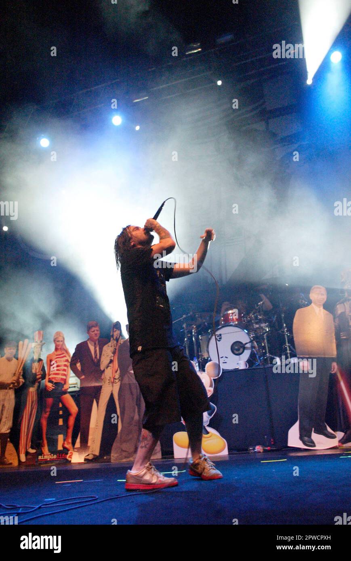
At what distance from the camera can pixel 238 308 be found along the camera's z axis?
7.30 meters

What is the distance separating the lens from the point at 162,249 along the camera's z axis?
116 inches

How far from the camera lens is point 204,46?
6984mm

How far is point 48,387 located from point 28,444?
0.96 metres

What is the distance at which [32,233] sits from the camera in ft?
29.5

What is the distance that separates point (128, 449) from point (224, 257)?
5123 millimetres

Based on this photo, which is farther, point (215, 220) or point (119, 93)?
point (215, 220)

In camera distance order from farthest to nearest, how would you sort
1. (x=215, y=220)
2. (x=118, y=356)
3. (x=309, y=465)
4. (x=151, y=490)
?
(x=215, y=220)
(x=118, y=356)
(x=309, y=465)
(x=151, y=490)

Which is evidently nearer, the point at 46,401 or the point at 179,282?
the point at 46,401

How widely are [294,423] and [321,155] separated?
17.3 ft

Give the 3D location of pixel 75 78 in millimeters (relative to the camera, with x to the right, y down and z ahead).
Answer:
(-1897, -3828, 7598)

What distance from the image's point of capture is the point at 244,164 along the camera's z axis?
8711mm

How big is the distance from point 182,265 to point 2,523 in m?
2.07

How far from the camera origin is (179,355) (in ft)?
9.86

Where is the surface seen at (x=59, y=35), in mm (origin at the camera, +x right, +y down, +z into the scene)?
(-1962, -4152, 6789)

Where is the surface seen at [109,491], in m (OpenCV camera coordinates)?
(-0.47, 1.49, 2.83)

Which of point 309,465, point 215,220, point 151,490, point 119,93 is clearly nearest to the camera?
point 151,490

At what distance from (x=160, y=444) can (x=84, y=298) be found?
4208 mm

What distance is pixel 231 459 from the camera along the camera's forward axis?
15.1ft

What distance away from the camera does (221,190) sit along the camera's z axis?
30.0ft

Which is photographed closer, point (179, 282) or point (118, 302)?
point (118, 302)

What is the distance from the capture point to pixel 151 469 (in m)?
2.74

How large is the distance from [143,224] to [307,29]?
4.45 meters
